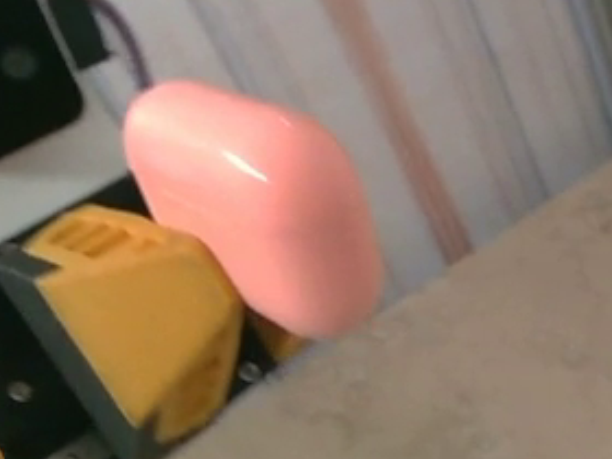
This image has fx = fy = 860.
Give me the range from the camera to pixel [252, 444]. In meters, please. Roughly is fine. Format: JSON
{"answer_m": 0.76}
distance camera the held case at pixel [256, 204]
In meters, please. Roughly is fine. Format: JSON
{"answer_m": 0.14}
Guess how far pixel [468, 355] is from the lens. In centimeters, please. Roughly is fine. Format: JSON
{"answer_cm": 72}
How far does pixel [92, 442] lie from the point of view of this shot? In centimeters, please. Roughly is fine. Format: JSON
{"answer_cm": 24}
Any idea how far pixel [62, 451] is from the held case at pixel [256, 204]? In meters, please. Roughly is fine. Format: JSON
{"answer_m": 0.12}
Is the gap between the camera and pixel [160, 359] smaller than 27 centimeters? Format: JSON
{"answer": true}
